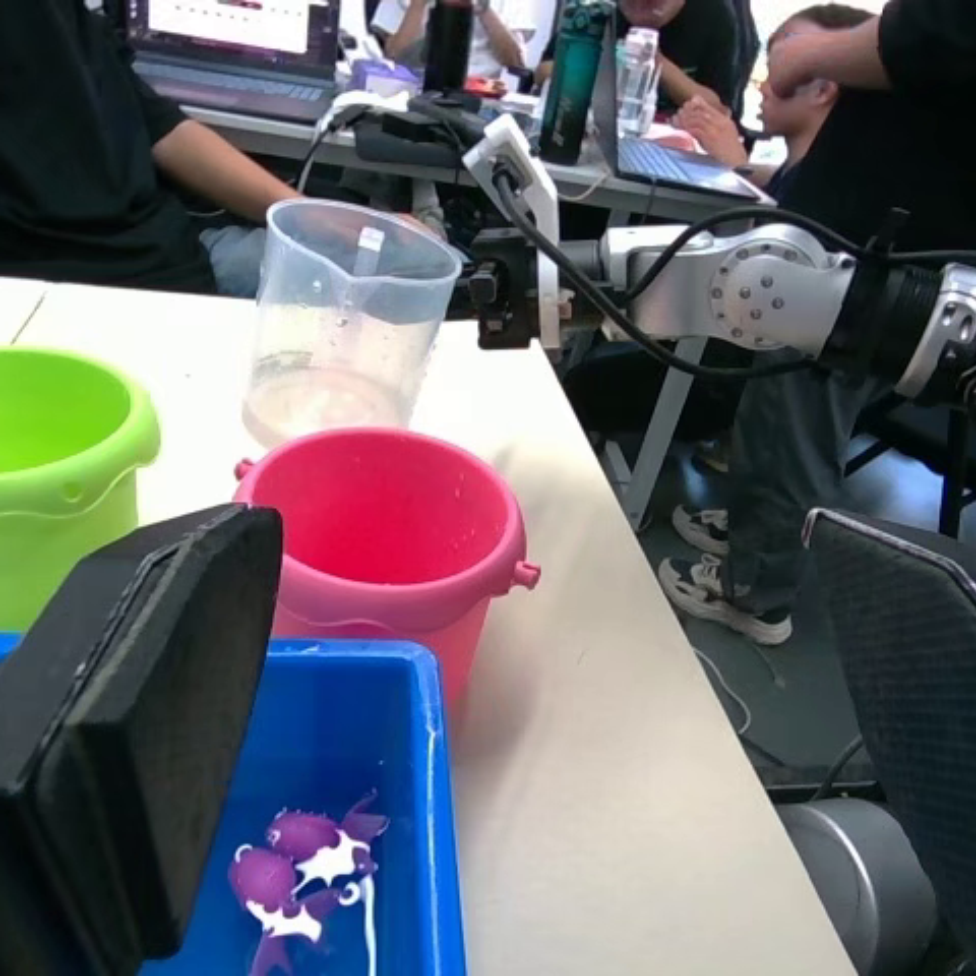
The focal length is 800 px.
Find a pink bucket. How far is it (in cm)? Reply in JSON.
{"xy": [405, 529], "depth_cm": 35.6}
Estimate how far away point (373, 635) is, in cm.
26.0
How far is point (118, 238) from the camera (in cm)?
93.2
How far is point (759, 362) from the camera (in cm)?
47.9
